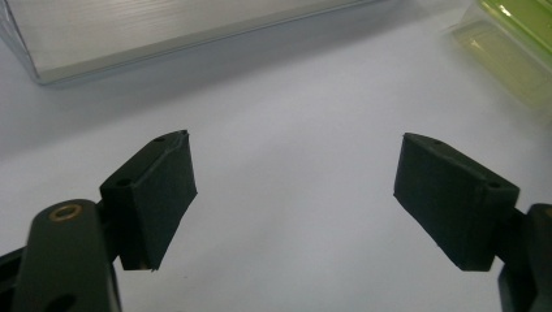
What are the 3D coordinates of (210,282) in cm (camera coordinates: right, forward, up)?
(-3.6, 15.5, -7.1)

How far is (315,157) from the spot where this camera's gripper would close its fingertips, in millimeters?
100

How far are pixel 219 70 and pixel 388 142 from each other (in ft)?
0.495

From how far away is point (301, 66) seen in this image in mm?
251

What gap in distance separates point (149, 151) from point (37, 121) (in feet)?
0.459

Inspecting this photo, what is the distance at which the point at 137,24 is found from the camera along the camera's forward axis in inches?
8.34

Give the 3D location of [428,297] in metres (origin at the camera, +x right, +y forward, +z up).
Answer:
(0.099, 0.180, -0.091)

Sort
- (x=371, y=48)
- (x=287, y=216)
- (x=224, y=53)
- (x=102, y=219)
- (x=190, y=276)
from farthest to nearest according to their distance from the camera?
1. (x=371, y=48)
2. (x=224, y=53)
3. (x=287, y=216)
4. (x=190, y=276)
5. (x=102, y=219)

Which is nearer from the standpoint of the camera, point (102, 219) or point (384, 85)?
point (102, 219)

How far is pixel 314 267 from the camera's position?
17.2 centimetres

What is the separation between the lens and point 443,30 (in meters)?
0.331

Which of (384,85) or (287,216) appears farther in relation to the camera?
(384,85)

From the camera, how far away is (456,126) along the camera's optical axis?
10.25 inches

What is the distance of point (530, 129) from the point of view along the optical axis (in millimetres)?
282

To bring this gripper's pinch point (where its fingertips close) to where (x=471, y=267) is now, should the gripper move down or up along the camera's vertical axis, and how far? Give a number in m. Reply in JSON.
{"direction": "down", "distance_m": 0.025}

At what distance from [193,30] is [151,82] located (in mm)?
54

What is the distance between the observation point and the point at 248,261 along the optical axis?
0.541 feet

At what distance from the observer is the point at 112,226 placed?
0.240 ft

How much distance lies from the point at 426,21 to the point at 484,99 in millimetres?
117

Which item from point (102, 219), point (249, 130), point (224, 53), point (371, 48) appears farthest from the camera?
point (371, 48)

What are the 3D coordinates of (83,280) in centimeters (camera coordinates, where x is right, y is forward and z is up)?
(-3.5, 5.1, -2.3)

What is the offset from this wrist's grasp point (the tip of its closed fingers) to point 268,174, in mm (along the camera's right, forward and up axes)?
(-15, 82, -7)

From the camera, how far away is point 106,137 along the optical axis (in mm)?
181

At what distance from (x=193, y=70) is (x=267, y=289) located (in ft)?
0.548

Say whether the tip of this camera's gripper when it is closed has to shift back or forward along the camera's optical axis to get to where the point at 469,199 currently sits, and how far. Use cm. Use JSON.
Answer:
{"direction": "back", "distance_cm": 3.7}

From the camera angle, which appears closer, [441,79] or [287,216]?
[287,216]

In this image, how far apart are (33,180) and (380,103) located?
25.8 cm
